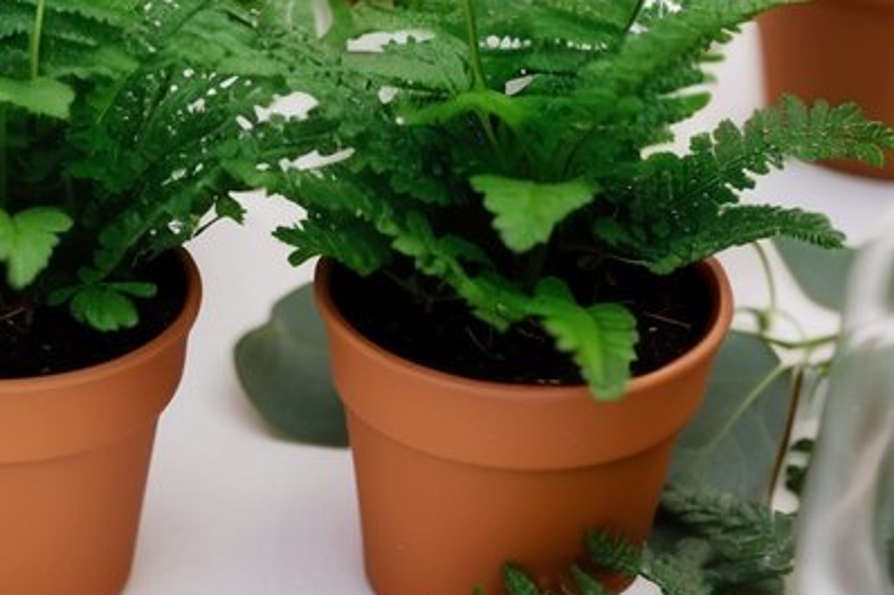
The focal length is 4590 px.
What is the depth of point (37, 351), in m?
1.158
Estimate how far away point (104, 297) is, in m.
1.136
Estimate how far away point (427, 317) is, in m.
1.172
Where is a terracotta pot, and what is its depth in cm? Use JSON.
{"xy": [499, 465], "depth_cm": 114.6}
